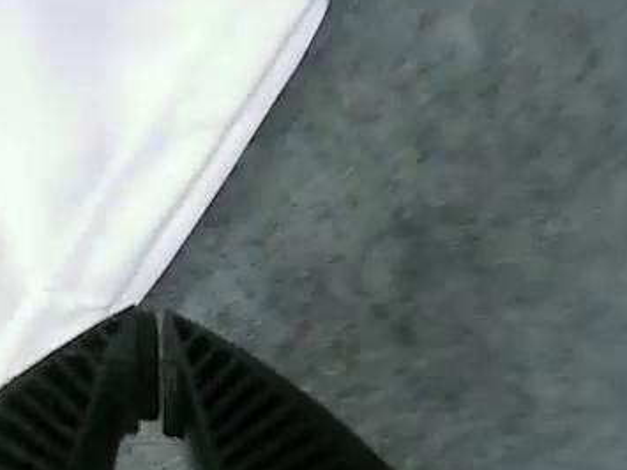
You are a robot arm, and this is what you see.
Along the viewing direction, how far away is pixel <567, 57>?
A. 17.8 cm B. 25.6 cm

B

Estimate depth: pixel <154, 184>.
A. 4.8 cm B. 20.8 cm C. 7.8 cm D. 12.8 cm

B

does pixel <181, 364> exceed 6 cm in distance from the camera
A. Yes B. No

A

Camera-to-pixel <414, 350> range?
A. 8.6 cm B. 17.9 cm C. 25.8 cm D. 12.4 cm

C

